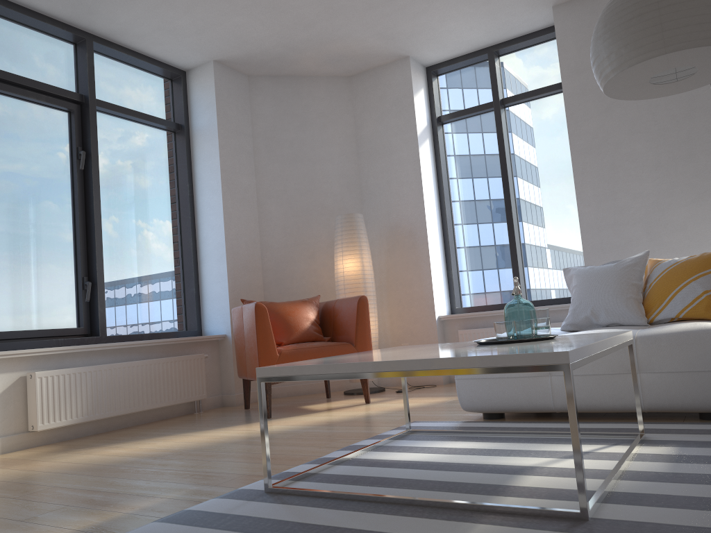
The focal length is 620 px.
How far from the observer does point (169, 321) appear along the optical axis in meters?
5.22

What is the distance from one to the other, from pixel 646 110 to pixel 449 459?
3405 millimetres

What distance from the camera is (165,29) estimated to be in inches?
189

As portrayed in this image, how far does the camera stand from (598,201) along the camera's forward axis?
187 inches

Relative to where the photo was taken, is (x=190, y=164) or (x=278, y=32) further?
(x=190, y=164)

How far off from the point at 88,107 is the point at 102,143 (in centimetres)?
30

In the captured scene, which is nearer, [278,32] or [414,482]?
[414,482]

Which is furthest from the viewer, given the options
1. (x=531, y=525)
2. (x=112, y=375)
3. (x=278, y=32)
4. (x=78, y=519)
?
(x=278, y=32)

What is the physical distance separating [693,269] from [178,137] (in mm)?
4234

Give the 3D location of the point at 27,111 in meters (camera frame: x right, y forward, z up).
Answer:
(-2.33, 4.38, 1.10)

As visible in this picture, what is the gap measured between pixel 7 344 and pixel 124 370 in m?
0.74

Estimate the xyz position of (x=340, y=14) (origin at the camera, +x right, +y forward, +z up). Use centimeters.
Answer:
(-12, 481, 197)

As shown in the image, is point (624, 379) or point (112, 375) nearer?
point (624, 379)

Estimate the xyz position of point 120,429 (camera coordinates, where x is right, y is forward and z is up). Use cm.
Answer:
(-163, 426, -113)

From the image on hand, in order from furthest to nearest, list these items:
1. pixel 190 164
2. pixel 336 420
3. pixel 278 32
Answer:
pixel 190 164 → pixel 278 32 → pixel 336 420

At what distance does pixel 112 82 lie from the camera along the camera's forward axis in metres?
5.04

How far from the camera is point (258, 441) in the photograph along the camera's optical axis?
3.30m

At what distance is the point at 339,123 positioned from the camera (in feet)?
19.5

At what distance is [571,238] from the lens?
17.4 ft

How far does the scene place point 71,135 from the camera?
465 cm

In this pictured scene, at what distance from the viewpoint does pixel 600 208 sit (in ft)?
15.5

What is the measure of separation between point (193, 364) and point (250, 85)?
105 inches

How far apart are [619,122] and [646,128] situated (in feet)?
0.64
